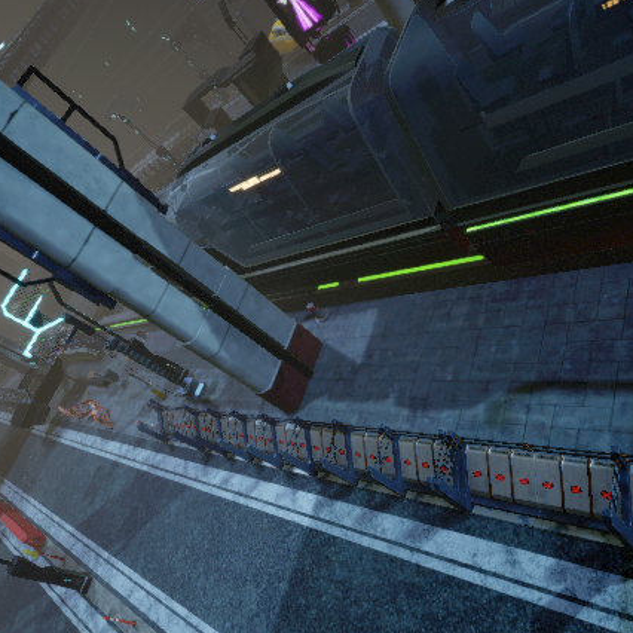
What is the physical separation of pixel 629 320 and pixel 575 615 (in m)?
4.84

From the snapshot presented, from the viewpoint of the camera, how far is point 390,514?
913 cm

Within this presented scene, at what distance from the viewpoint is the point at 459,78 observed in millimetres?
8040

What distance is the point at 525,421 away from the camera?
8.60m

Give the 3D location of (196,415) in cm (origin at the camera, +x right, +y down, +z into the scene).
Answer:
(-368, 306, 1402)

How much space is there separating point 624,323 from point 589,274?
1.33 meters

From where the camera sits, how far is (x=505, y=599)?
7150 millimetres

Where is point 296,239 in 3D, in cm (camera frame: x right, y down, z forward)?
(-60, -201, 1318)

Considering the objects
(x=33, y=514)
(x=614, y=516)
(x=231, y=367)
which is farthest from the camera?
(x=33, y=514)

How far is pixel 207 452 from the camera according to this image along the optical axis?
45.7ft

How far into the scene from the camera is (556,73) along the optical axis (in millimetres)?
7513

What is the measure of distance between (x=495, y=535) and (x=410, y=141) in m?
6.86

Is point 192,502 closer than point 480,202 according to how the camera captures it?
No

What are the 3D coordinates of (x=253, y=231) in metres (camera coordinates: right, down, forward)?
(-2.06, -2.63, 15.28)

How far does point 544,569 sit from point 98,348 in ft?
77.7

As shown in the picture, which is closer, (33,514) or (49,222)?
(49,222)

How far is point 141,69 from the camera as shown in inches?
1642

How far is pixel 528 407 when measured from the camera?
8719 mm

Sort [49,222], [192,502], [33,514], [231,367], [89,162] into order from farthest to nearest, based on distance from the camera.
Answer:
1. [33,514]
2. [192,502]
3. [231,367]
4. [89,162]
5. [49,222]

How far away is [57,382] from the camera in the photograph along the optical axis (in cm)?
2316

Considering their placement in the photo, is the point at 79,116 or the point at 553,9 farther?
the point at 79,116

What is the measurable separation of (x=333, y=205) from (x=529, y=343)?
6393 millimetres

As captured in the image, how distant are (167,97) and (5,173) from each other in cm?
4057
